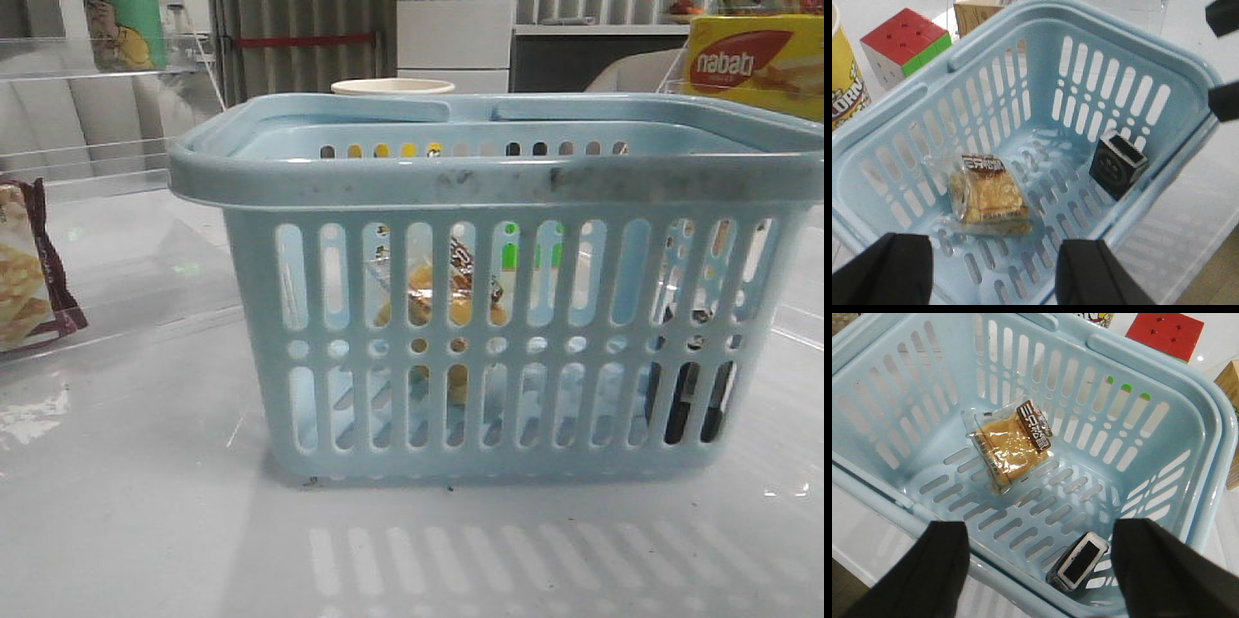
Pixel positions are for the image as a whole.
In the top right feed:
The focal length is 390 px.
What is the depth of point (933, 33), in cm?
53.4
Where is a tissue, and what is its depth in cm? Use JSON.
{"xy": [1118, 165], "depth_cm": 42.4}
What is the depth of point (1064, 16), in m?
0.404
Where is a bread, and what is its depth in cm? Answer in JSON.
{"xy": [987, 196], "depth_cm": 41.8}
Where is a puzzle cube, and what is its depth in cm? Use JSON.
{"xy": [905, 44], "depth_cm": 52.7}
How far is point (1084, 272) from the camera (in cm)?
9.6
